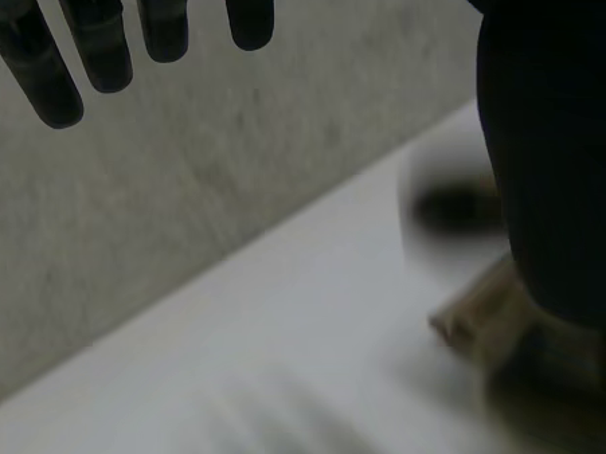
What is the distance between the camera and the point at (320, 308)? A rough figure will do.
Answer:
Looking through the camera, the point at (320, 308) is about 44 cm away.
The point at (141, 36): more than 30 cm from the lens or not? Answer yes or no.
Answer:
Yes
Depth estimate for the point at (395, 296), please. A rough figure will do.
Answer:
The distance between the lens and the point at (395, 296) is 40 cm.
How far off is the point at (121, 418) from whoever took this picture? A rough figure will do.
Answer:
Along the camera's viewing axis, the point at (121, 418) is 42 cm out.
depth of the point at (242, 94)
A rough figure will do.
Answer:
The point at (242, 94) has a depth from the camera of 69 cm.
Depth reading at the point at (481, 139)? A rough figure will do.
Answer:
As far as I can tell, the point at (481, 139) is 65 cm from the camera.
From where this photo was taken, how far away is the point at (282, 51)? A rough figure will do.
Answer:
The distance between the lens and the point at (282, 51) is 71 cm.
